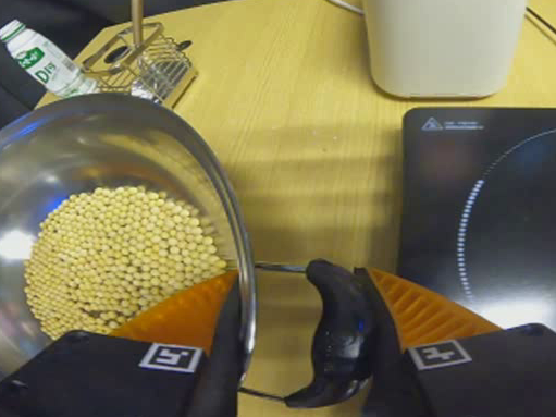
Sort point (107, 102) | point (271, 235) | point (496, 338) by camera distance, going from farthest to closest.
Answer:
1. point (271, 235)
2. point (107, 102)
3. point (496, 338)

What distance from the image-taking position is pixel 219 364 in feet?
0.261

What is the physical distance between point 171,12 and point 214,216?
0.595 m

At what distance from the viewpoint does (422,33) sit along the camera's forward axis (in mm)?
184

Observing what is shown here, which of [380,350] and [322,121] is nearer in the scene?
[380,350]

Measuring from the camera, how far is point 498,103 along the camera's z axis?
233 mm

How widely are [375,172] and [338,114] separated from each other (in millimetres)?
80

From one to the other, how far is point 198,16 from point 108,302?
53.4 centimetres

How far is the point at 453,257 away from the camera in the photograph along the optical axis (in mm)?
173

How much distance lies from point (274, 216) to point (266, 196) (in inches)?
0.89

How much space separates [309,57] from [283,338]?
1.086ft

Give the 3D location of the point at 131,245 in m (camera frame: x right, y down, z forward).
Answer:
(-0.095, 0.030, 0.197)

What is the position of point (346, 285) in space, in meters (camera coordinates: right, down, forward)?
(0.025, 0.034, 0.120)

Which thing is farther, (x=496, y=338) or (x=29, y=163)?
(x=29, y=163)

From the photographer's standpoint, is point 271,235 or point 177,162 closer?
point 177,162

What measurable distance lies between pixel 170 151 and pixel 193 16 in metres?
0.467

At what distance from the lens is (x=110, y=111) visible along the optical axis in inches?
6.75

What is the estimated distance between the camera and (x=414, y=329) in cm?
8.9

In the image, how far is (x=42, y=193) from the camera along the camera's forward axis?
0.210 m

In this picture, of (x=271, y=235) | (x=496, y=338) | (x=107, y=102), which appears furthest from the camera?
(x=271, y=235)

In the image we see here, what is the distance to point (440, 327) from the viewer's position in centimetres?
8.8

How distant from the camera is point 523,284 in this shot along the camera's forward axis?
0.147m

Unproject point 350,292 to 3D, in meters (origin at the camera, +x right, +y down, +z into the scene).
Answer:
(0.026, 0.036, 0.117)
